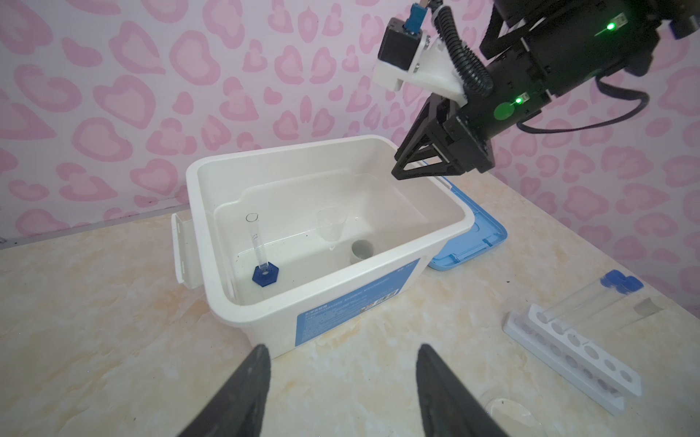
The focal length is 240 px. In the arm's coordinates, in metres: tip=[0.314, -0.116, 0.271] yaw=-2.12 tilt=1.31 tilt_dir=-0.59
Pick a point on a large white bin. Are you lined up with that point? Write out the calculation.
Large white bin: at (283, 182)
Going straight down, the gripper lands: below the picture
Gap right in the picture ≈ -0.071 m
Gap up in the picture ≈ 0.300 m
Picture right, in the arm's axes = (cos(yaw), sin(yaw)) = (cos(-2.12), sin(-2.12)) = (-0.522, -0.853)
Picture up, in the arm's axes = (-sin(yaw), cos(yaw)) = (0.853, -0.522)
Move = gap right × picture right + gap up × picture up = -0.071 × (-0.522, -0.853) + 0.300 × (0.853, -0.522) = (0.293, -0.096) m
Target = tip + move = (0.314, -0.116) + (0.293, -0.096) = (0.607, -0.212) m
Length of the move = √(0.293² + (-0.096)²) = 0.308 m
Lined up (within 0.02 m)? 0.308 ≥ 0.02, so no
